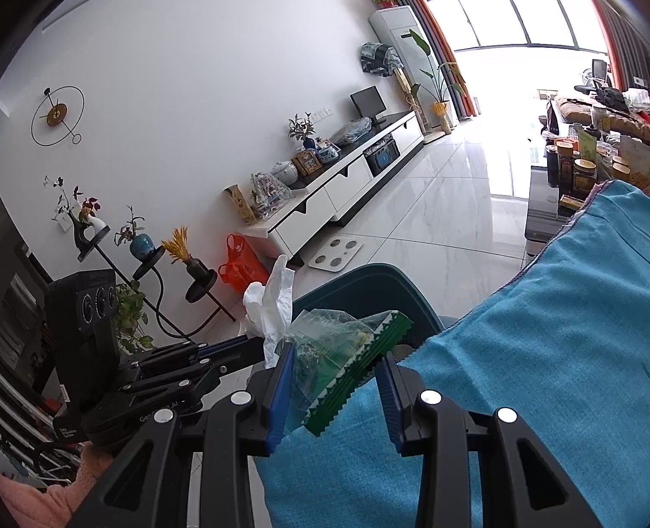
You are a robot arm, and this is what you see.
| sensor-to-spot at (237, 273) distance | 1.48 m |
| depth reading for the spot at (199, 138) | 1.43 m |
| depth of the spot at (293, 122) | 1.79 m |
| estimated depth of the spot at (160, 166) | 1.31 m |
